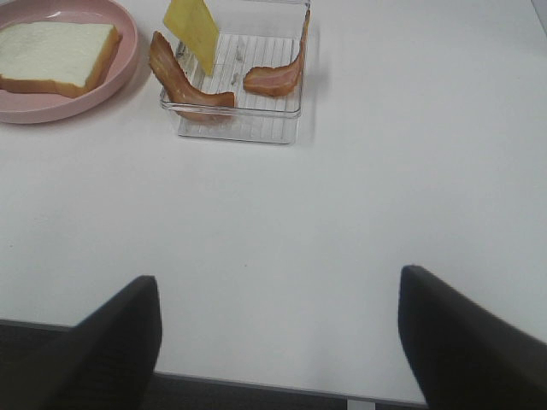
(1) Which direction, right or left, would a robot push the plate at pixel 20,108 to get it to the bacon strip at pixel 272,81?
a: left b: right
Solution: b
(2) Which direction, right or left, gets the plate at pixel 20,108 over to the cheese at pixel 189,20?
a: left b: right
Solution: b
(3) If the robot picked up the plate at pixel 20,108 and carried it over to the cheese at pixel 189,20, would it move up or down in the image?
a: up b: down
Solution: a
